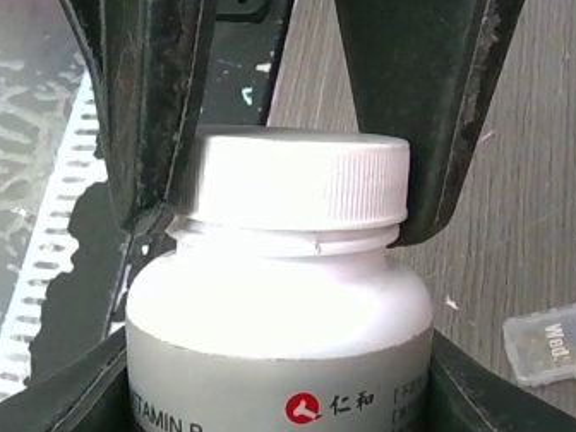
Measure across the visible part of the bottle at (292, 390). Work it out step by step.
Actual span ≈ 4.5 cm
Endpoints: (131, 390), (424, 390)
Span in pixels = 424 - 131 = 293 px
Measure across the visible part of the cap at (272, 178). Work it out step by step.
Actual span ≈ 3.3 cm
Endpoints: (188, 172), (407, 188)
Span in pixels = √((407 - 188)² + (188 - 172)²) = 220 px
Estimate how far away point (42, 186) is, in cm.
40.8
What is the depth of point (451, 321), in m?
0.324
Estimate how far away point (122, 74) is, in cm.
9.7
